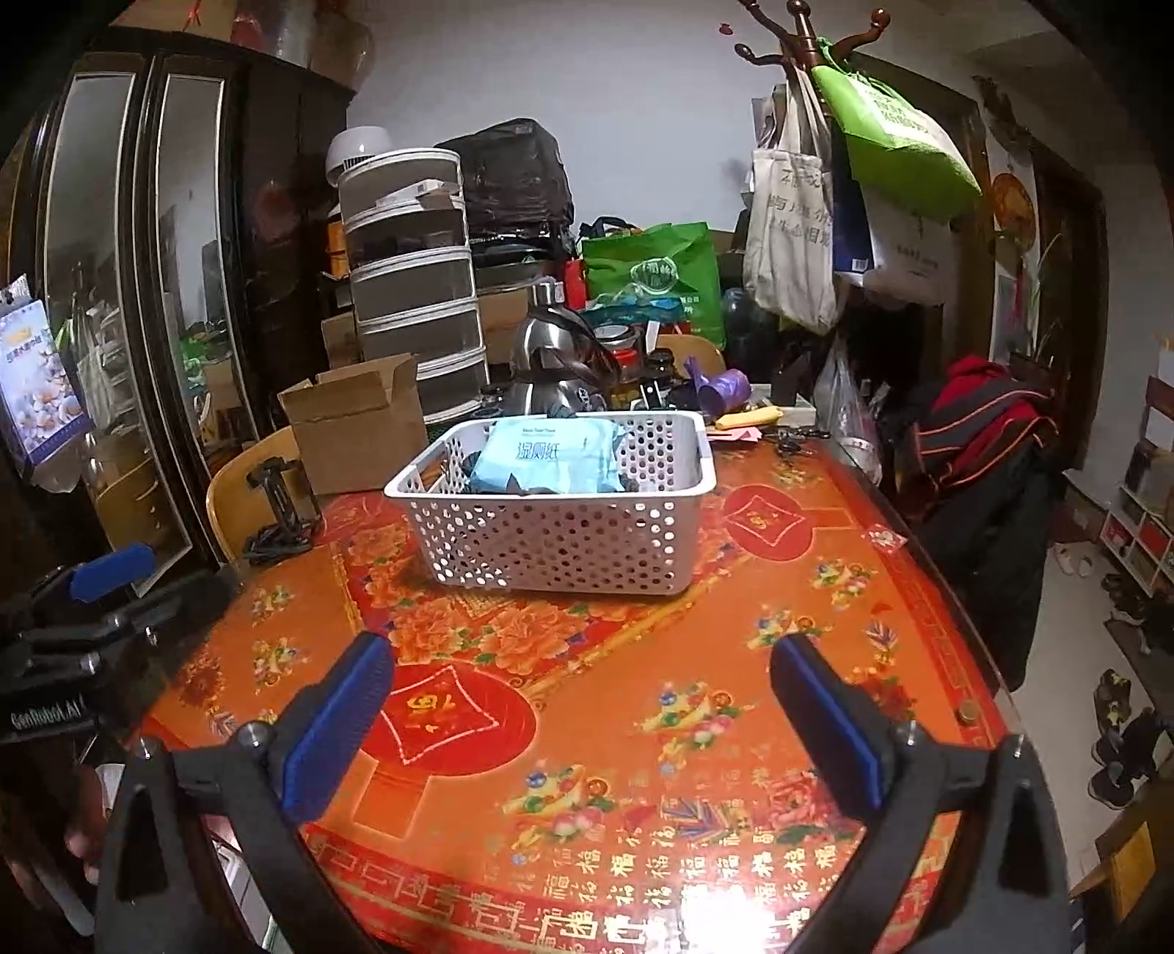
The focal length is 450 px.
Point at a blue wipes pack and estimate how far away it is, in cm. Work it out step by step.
Location: (547, 456)
Edge pixels: (476, 455), (616, 454)
Span in the image = sqrt((616 - 476)^2 + (455 - 454)^2) = 140 px
True span: about 13.8 cm
Depth = focal length * true span / span in the image = 450 * 13.8 / 140 = 44.4 cm
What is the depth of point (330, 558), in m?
0.54
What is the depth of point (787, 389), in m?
0.77
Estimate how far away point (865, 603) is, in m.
0.37
